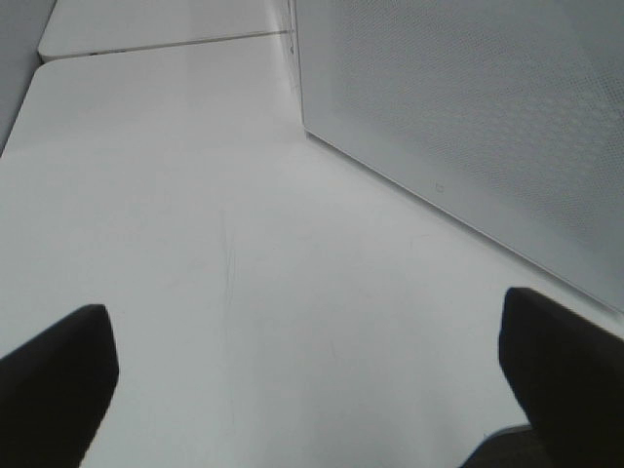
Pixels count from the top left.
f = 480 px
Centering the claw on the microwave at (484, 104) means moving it 125mm to the right and 23mm up.
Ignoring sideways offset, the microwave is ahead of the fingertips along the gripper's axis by 239mm.
